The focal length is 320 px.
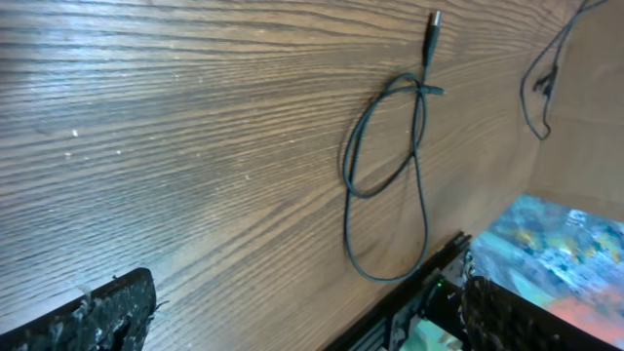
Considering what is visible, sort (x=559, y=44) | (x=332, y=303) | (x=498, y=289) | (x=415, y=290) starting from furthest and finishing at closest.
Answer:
(x=559, y=44)
(x=415, y=290)
(x=332, y=303)
(x=498, y=289)

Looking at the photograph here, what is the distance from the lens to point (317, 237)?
0.285m

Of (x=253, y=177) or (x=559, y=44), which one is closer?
(x=253, y=177)

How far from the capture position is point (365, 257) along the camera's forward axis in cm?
35.6

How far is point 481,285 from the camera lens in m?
0.087

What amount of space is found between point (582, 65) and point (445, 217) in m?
0.518

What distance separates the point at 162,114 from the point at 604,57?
0.861 meters

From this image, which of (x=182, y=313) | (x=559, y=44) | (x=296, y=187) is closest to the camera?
(x=182, y=313)

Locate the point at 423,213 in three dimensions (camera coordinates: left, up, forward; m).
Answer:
(-0.147, -0.049, 0.420)

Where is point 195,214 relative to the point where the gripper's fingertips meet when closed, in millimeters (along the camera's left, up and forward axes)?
(72, 9, 101)

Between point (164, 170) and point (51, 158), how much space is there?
0.162 ft

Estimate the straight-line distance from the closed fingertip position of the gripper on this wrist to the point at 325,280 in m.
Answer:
0.230

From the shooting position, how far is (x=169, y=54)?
0.159 metres

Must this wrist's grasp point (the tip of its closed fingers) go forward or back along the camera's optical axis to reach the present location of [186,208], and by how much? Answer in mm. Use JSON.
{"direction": "forward", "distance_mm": 96}

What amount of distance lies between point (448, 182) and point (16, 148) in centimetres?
45.2

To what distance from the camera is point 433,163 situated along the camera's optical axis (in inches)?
15.76

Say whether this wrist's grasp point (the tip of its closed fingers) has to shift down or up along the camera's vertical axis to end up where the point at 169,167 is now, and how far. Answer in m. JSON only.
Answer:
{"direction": "up", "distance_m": 0.039}

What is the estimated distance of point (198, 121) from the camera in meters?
0.180

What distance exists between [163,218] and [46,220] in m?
0.053

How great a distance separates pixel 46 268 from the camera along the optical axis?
0.494 ft

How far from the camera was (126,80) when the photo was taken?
150 millimetres

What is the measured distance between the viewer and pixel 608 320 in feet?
2.587

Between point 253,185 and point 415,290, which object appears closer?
point 253,185

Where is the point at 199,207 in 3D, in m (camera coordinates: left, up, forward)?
(0.071, -0.019, 0.196)

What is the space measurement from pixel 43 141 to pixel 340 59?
0.188 meters

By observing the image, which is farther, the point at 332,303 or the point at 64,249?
the point at 332,303

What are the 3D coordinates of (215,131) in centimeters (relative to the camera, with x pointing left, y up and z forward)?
(5.8, 2.7, 18.9)
